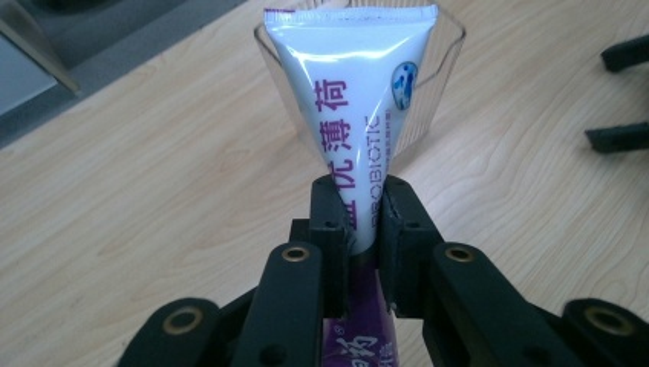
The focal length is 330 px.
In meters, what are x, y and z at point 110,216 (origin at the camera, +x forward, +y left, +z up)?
(0.299, 0.194, -0.030)

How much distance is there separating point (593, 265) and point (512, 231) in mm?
57

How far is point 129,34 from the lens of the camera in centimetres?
134.1

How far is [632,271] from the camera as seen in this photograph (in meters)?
0.234

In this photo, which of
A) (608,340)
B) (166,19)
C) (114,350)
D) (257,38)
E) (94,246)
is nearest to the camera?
(608,340)

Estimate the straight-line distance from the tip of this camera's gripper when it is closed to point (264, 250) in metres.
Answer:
0.174

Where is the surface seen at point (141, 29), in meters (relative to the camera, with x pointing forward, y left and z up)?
(1.346, 0.749, 0.629)

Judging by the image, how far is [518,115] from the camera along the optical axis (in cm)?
30.0

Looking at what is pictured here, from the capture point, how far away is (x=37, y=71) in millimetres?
1112

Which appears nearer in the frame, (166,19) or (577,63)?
(577,63)

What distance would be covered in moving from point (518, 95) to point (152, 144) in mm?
356

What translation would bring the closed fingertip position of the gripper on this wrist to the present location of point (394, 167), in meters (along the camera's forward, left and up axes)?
(0.176, -0.051, 0.022)

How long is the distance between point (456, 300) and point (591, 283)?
243mm

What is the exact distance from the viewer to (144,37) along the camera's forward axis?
52.04 inches

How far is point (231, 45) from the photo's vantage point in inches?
14.99

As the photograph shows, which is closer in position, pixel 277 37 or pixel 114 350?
pixel 277 37

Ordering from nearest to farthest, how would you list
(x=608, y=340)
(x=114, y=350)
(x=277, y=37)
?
(x=608, y=340) < (x=277, y=37) < (x=114, y=350)

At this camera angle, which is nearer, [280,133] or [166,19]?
[280,133]

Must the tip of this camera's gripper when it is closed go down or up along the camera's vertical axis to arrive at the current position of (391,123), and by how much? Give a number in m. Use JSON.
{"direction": "up", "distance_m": 0.022}

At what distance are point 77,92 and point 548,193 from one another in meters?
1.489

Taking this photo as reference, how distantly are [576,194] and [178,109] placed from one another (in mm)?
373

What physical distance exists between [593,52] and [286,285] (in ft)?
1.322

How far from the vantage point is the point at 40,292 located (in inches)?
10.80

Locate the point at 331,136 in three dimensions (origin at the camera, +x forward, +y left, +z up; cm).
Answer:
(8.0, -0.2, 1.1)

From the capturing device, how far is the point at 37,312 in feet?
0.877

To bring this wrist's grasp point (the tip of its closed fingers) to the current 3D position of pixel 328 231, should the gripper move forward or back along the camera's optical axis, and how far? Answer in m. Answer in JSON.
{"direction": "back", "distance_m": 0.037}

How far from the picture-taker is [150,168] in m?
0.317
